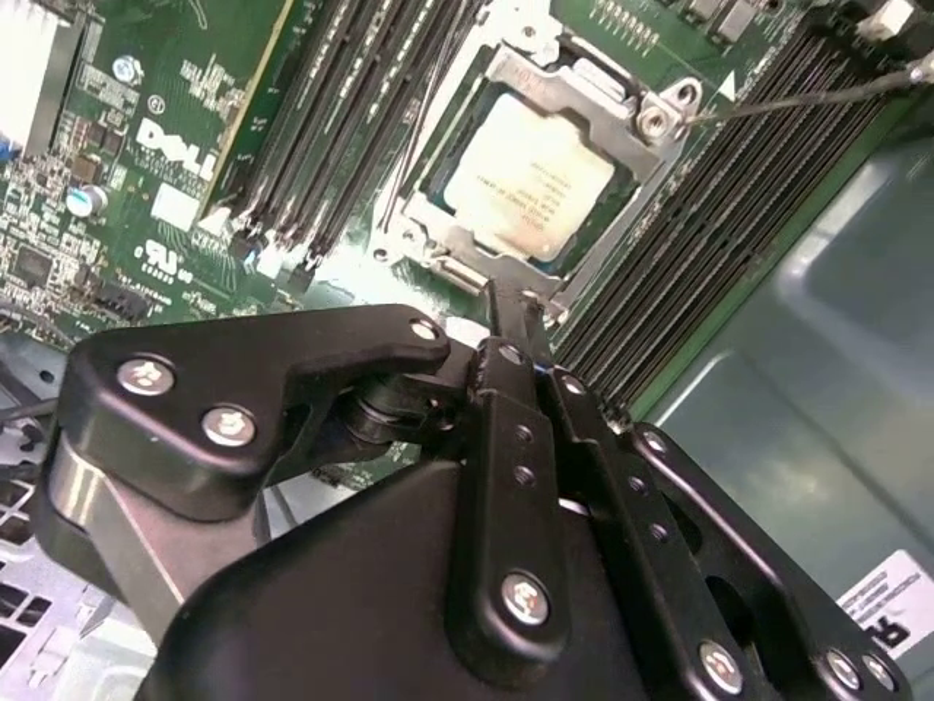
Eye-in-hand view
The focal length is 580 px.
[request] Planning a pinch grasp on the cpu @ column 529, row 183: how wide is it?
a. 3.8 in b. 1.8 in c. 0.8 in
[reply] b
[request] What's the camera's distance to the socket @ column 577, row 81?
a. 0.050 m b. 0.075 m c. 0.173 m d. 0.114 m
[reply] c
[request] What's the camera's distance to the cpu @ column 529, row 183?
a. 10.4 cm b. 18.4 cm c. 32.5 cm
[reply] b
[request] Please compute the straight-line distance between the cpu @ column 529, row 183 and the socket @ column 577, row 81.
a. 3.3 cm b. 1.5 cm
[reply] a
